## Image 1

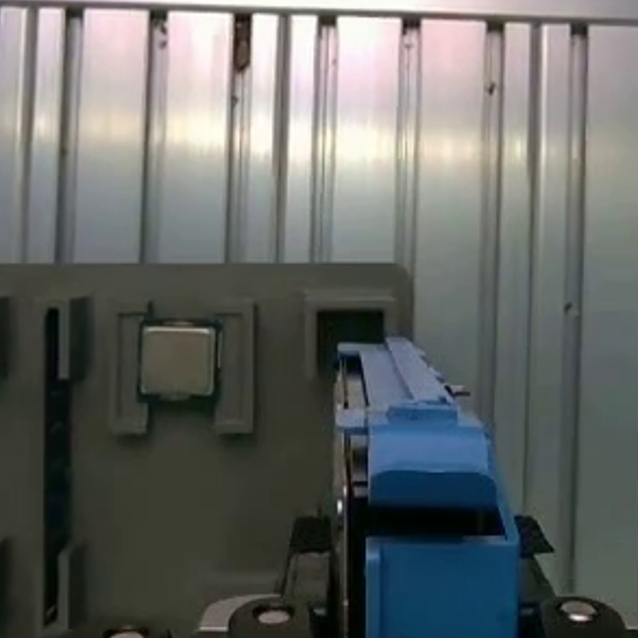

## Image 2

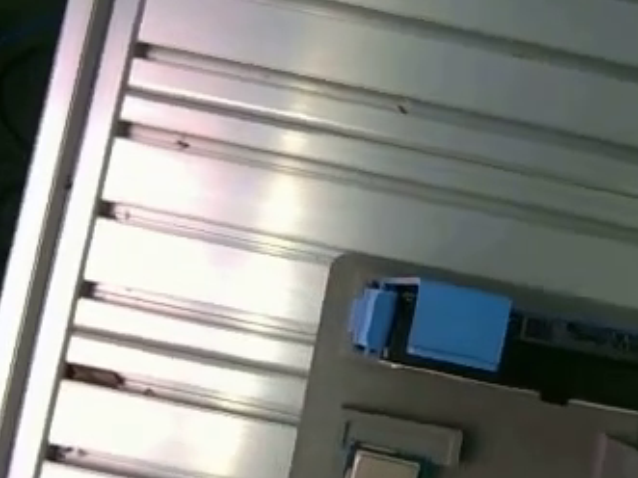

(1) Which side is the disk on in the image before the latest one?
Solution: Right
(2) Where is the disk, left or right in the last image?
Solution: Right
